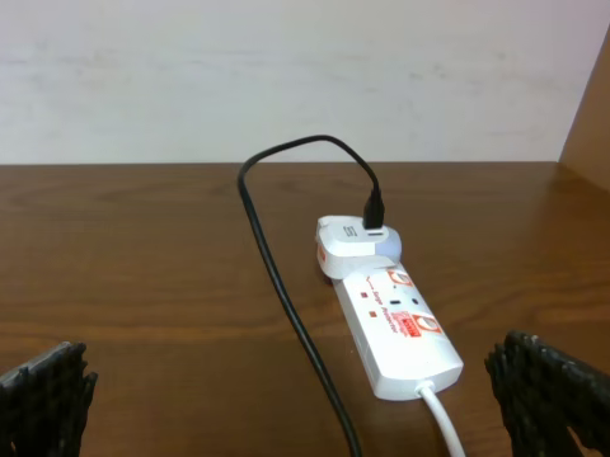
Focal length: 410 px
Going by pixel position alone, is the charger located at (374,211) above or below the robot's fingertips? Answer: above
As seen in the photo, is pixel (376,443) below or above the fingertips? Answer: below
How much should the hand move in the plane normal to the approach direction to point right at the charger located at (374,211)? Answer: 3.2 inches to the right and 2.6 inches down
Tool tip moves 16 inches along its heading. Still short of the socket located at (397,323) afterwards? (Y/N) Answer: N
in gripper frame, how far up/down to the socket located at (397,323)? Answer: 4.8 inches down
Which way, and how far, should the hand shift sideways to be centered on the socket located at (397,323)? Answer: 3.4 inches to the right
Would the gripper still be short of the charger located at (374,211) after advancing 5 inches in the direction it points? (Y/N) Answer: Y
